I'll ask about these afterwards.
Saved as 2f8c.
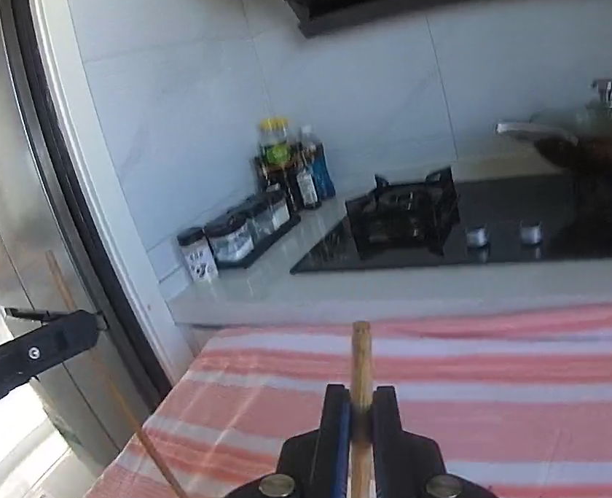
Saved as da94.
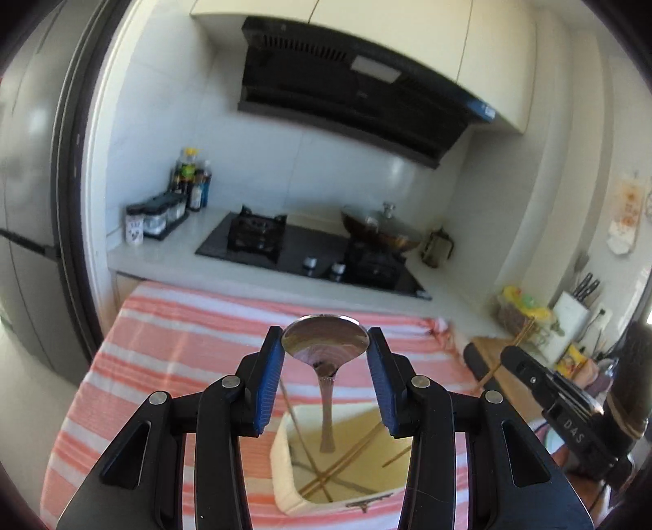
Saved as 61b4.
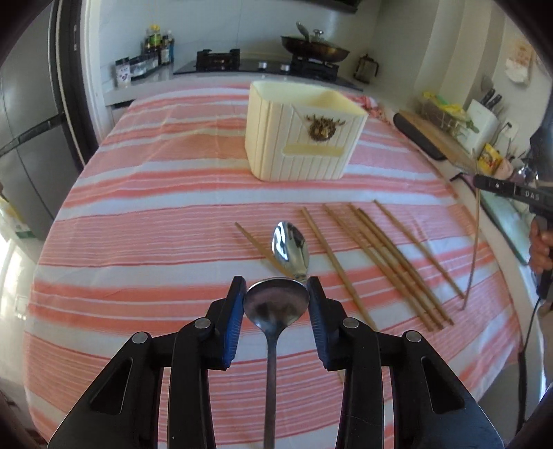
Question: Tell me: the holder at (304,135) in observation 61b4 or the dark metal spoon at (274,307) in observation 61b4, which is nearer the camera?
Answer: The dark metal spoon

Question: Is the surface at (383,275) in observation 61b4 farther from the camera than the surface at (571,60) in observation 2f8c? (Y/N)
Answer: N

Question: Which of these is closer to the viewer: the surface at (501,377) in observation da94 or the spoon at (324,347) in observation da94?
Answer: The spoon at (324,347) in observation da94

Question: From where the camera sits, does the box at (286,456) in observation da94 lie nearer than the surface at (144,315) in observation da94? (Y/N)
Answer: Y

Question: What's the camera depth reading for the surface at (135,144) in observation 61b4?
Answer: 34.3 cm

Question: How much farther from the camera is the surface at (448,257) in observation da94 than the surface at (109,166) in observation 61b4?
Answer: 80.1 cm

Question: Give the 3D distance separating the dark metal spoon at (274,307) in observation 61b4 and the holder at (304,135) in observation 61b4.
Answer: 22.8 cm

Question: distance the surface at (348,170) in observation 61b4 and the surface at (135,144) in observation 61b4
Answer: 42.6 cm

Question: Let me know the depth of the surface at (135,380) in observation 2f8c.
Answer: 96.6 cm

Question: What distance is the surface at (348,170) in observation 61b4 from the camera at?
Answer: 37.1 cm

